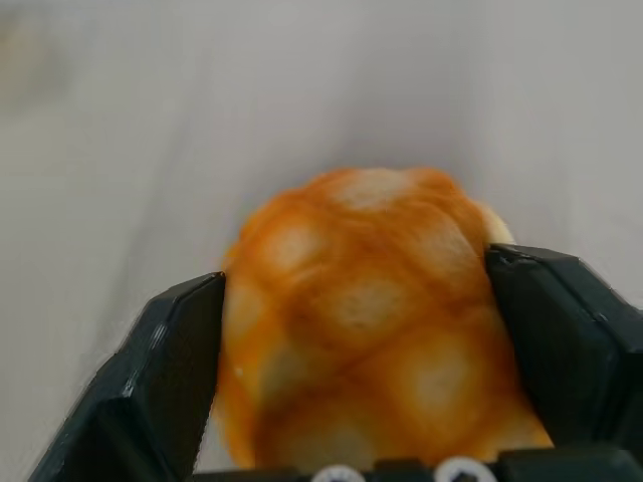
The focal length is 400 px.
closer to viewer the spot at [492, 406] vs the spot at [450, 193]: the spot at [492, 406]
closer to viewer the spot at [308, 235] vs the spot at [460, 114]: the spot at [308, 235]
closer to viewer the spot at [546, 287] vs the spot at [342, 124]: the spot at [546, 287]
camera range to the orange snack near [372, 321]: 8 cm
